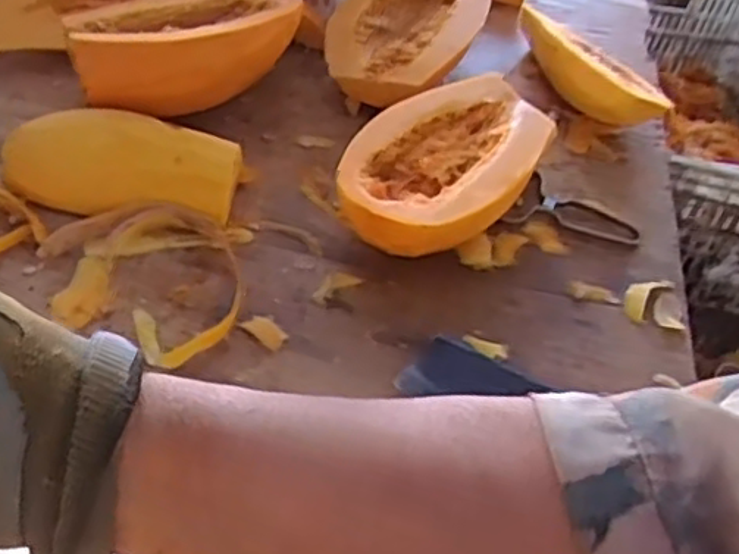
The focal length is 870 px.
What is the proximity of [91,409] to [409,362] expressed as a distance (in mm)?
493

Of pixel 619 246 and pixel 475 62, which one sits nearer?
pixel 619 246

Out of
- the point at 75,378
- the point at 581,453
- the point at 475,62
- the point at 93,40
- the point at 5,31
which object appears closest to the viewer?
the point at 75,378

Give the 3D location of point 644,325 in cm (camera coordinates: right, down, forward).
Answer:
(24.0, 4.2, 79.5)

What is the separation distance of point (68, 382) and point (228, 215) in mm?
558

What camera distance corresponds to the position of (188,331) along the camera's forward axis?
2.379 feet

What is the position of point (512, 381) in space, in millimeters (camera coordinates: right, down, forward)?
(115, 85, 732)

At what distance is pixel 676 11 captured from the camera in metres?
1.444

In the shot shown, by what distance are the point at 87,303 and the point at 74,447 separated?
0.497 metres

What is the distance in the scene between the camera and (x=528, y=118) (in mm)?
844

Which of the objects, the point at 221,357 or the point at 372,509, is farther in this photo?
the point at 221,357

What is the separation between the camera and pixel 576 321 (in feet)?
2.572

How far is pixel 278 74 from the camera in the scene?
98.8 cm

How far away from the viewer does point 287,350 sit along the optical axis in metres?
0.715

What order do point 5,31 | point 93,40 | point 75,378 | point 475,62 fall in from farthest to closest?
point 475,62
point 5,31
point 93,40
point 75,378

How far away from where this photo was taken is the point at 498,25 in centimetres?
116.3

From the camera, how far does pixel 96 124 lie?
75.4 cm

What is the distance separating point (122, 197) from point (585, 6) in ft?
2.398

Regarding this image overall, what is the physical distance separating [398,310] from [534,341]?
0.385 feet

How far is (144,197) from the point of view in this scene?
782mm

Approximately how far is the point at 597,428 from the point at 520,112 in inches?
23.72

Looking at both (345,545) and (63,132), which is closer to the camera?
(345,545)

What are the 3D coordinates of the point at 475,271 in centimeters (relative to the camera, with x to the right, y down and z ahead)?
(9.5, -0.6, 81.2)
